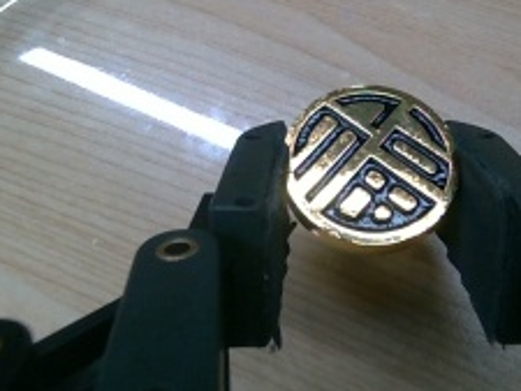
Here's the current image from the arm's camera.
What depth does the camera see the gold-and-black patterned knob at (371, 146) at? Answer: about 3.6 inches
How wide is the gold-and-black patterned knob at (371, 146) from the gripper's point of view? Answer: about 1.2 inches
